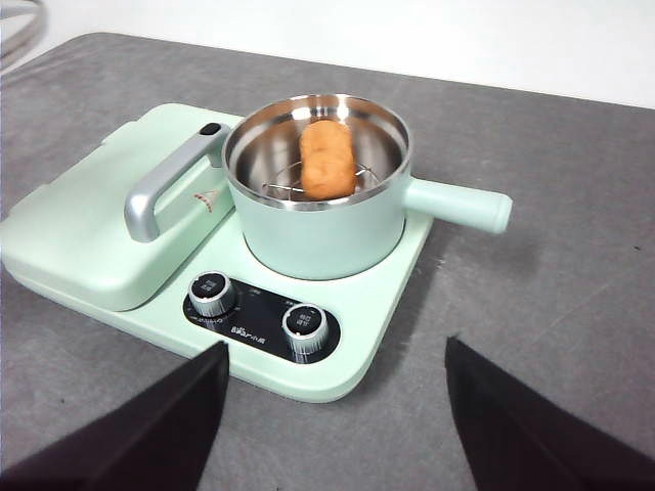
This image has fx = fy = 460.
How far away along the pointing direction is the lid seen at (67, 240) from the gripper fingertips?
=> The along-axis distance from the fingertips to the lid seen at (67, 240) works out to 10.3 in.
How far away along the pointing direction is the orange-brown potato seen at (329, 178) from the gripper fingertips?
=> The along-axis distance from the fingertips to the orange-brown potato seen at (329, 178) works out to 10.2 in.
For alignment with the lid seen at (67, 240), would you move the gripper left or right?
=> From the hand's current position, the lid seen at (67, 240) is to the left.
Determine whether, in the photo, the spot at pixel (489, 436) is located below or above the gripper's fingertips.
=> The spot at pixel (489, 436) appears below the gripper's fingertips in the photo.
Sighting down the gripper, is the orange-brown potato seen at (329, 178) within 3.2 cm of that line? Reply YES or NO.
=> YES.
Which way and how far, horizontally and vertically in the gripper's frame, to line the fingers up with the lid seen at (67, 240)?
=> In the tool frame, pointing the fingers straight at the lid seen at (67, 240) calls for a shift of 9.0 in left and 2.6 in down.
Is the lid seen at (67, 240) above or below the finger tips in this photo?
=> The lid seen at (67, 240) appears above the finger tips in the photo.
